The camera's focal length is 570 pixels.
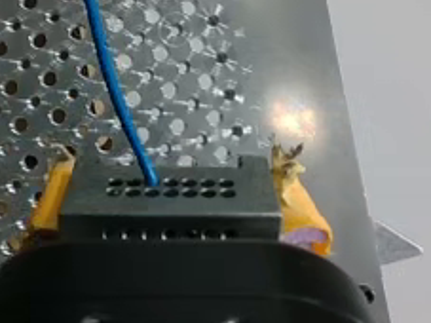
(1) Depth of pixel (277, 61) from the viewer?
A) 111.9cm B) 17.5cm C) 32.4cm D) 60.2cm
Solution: C)
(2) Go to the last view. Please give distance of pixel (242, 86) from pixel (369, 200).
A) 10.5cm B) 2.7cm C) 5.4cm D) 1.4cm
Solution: A)
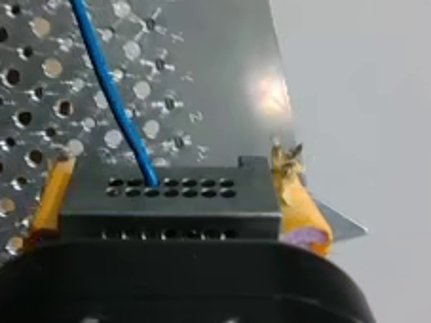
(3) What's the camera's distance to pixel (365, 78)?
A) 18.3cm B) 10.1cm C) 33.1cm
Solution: C)
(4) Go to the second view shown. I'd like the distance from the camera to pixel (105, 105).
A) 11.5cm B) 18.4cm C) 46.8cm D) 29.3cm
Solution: D)
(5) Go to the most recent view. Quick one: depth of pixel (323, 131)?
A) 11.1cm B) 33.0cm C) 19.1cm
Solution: B)
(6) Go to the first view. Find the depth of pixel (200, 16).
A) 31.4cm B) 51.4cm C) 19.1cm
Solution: A)
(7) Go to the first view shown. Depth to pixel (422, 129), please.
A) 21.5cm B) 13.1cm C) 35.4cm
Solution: C)
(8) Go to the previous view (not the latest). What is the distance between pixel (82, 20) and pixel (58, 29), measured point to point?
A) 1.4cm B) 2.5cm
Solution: A)
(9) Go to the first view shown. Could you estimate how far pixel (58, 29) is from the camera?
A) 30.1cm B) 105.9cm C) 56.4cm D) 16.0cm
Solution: A)
